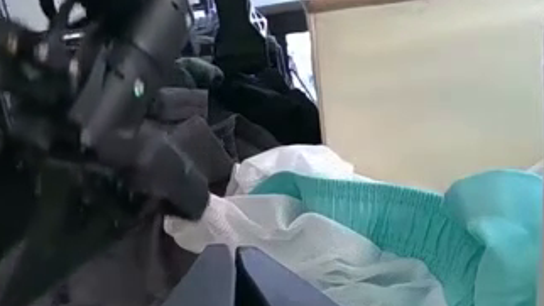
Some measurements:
Estimate the distance from the camera to the spot at pixel column 330, row 54. Answer in centimeters. Return JSON. Answer: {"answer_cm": 42.8}
How far is the spot at pixel column 310, row 296 from where the picture was taken? Answer in centimeters. Return JSON. Answer: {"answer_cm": 8.2}
Find the depth of the spot at pixel column 379, row 102. Answer in centimeters. Return JSON. Answer: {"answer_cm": 44.0}
Now find how far the spot at pixel column 436, row 251 is from the spot at pixel column 310, row 296. Answer in centimeters. Return JSON. Answer: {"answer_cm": 25.9}
Camera-to-spot at pixel column 436, row 251 range? Answer in centimeters. Return JSON. Answer: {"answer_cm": 32.4}
Which is at less depth: the spot at pixel column 255, row 9 or the spot at pixel column 80, row 276? Return JSON. Answer: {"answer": "spot at pixel column 80, row 276"}
